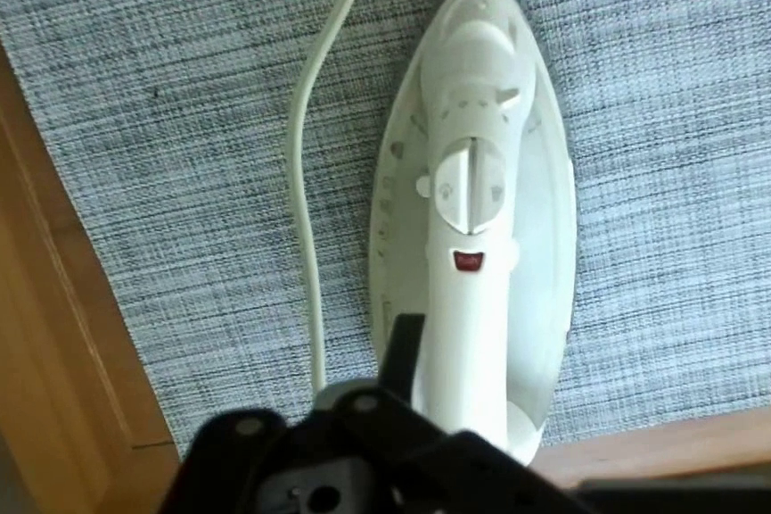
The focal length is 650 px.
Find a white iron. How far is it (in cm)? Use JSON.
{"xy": [475, 196], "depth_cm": 28.0}
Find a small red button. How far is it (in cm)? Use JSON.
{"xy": [467, 261], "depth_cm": 28.1}
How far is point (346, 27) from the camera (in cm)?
33.8
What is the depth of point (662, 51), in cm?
33.0
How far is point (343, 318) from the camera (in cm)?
39.2
